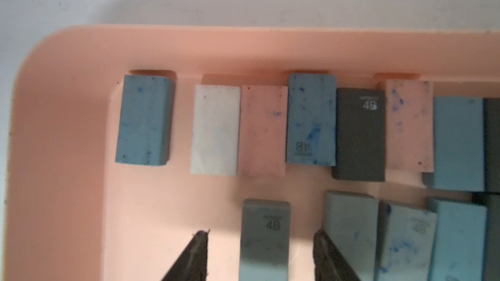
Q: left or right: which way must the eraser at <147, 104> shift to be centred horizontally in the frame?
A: right
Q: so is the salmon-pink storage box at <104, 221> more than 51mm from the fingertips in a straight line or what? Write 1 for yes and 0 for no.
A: 1
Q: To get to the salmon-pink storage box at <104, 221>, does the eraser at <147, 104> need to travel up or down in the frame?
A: down
